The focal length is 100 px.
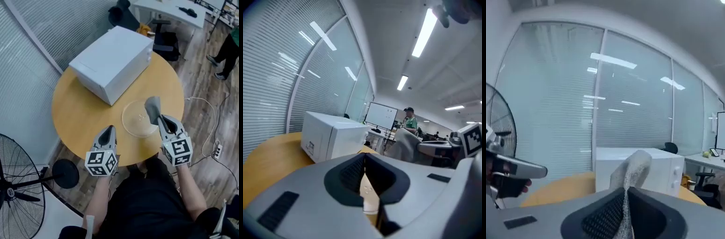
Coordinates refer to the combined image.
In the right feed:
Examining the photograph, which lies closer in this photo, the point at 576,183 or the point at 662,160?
the point at 662,160

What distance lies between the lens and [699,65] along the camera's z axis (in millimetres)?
1639

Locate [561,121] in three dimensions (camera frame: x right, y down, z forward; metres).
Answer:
(-0.402, 0.013, 0.928)

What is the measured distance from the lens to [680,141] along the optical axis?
1.264m

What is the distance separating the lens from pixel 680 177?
1.209ft

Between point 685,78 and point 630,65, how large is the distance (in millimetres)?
1122

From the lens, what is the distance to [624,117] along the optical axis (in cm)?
107.6

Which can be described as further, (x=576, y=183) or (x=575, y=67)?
(x=575, y=67)

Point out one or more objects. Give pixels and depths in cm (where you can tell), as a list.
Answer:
- microwave (659, 169): 37.0 cm
- cloth (635, 165)

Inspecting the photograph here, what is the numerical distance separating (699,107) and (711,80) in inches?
48.35

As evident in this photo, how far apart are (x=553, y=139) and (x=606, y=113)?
0.562 meters

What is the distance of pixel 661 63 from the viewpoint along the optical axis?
129.8cm

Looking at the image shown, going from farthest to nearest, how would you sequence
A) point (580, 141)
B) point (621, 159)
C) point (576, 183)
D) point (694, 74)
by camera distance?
point (694, 74), point (580, 141), point (576, 183), point (621, 159)

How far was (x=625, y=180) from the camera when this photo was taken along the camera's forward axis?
9.4 centimetres

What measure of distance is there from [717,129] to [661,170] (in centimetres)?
249.0

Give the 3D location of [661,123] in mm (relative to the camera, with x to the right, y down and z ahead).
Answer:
(721, 38, 1192)

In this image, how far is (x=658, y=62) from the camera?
1.288 metres

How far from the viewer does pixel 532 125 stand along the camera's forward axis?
0.861m
